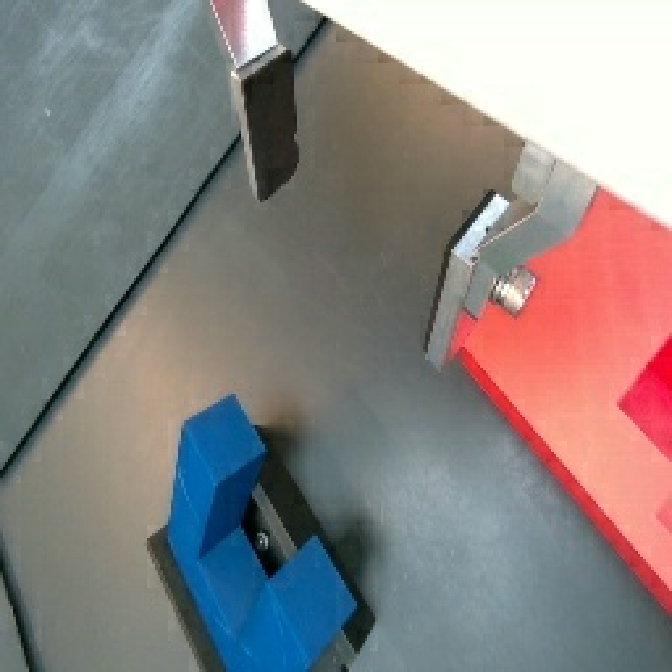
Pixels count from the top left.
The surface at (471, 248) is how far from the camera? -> The camera is 0.100 m from the surface at (471, 248).
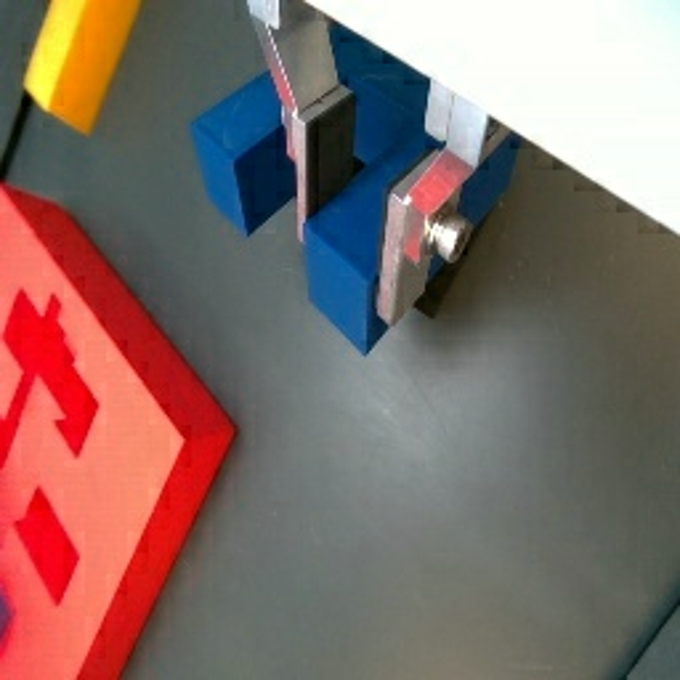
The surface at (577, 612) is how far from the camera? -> The camera is 0.201 m from the surface at (577, 612).
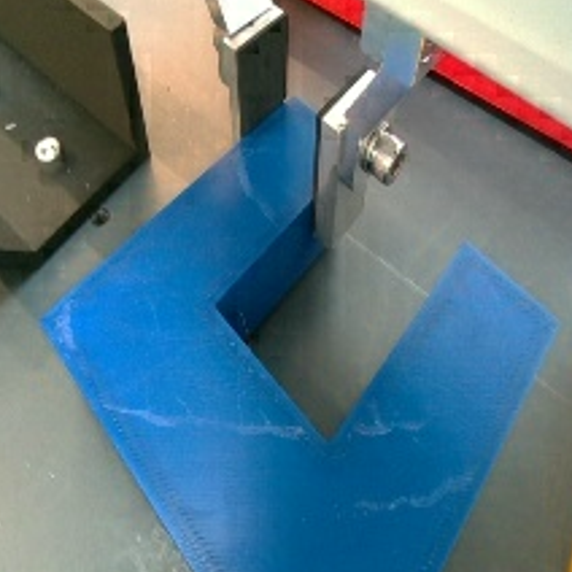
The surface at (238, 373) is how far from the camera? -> The camera is 0.107 m from the surface at (238, 373).
